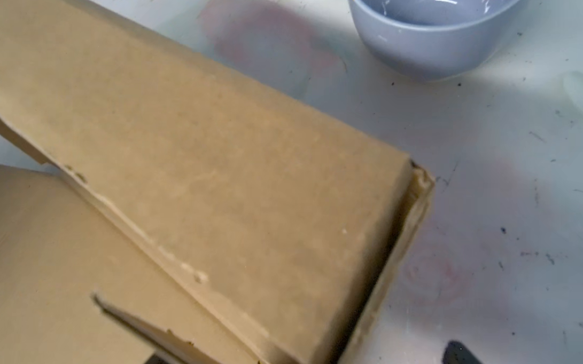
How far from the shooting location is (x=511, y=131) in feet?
0.796

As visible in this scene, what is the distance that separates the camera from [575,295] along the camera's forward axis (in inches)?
7.91

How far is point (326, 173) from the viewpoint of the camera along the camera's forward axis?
0.312ft

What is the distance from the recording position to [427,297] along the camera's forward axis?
0.219 meters

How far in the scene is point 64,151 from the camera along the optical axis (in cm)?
11.1

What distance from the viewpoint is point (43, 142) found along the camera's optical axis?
115 mm

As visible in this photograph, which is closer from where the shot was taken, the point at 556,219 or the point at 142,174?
the point at 142,174

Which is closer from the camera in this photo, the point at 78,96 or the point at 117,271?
the point at 78,96

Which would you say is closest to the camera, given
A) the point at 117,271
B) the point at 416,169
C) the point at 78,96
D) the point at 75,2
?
the point at 416,169

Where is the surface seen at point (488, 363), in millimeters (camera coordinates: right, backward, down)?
(107, -200, 91)

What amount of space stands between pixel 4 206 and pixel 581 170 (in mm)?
445

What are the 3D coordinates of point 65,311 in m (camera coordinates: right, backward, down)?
(-0.162, -0.271, 0.086)

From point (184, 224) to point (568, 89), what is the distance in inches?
10.86

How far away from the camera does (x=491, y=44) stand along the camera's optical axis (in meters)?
0.211

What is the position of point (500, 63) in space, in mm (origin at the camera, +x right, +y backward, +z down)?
(158, -263, -84)

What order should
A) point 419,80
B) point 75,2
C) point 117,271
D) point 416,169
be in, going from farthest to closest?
point 117,271, point 419,80, point 75,2, point 416,169

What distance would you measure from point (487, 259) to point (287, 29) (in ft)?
0.801

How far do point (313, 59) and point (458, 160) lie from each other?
0.144 meters

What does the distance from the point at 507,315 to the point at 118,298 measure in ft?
0.823

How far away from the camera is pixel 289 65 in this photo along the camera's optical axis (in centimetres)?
31.5

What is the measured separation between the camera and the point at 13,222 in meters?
0.314

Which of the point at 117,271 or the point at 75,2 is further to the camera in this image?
the point at 117,271

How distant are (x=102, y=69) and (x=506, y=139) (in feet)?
0.797
